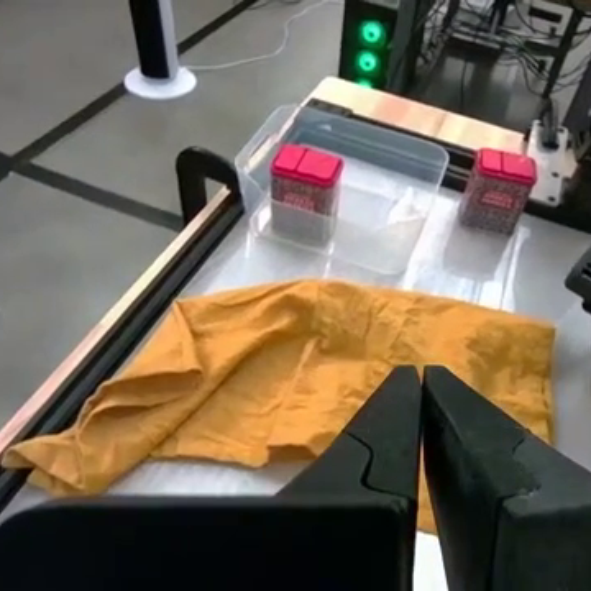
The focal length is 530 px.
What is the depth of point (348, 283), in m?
0.495
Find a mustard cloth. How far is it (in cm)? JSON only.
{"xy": [256, 371], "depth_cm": 44.7}
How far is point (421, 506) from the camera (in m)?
0.392
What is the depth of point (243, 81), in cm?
242.5
